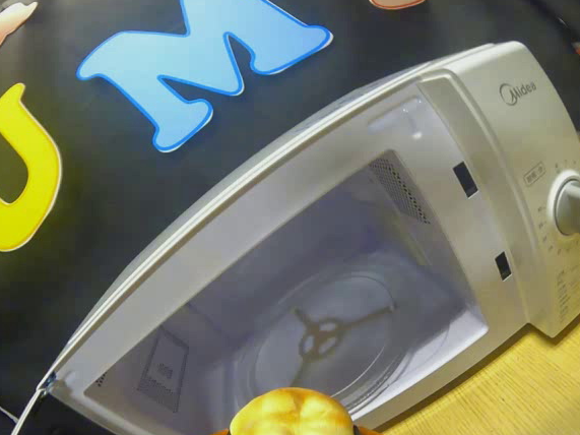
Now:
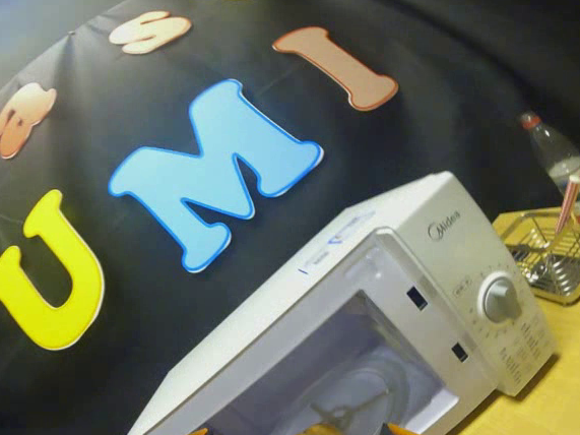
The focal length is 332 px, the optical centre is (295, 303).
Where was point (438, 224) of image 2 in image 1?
[511, 87]
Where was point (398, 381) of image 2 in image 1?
[407, 296]
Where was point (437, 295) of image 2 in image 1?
[498, 178]
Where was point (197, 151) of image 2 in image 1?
[183, 31]
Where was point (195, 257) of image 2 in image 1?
[169, 135]
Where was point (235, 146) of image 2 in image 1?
[228, 26]
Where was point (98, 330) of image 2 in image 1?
[53, 226]
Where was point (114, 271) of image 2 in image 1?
[74, 159]
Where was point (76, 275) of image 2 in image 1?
[33, 166]
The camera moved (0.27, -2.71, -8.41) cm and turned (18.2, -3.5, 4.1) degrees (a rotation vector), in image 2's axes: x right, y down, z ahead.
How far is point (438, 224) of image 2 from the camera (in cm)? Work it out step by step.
In image 1: (511, 87)
Lens distortion: too large to triangulate
Estimated depth ≈ 20.5 cm
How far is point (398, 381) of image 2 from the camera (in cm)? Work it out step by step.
In image 1: (407, 296)
Lens distortion: too large to triangulate
Estimated depth ≈ 37.7 cm
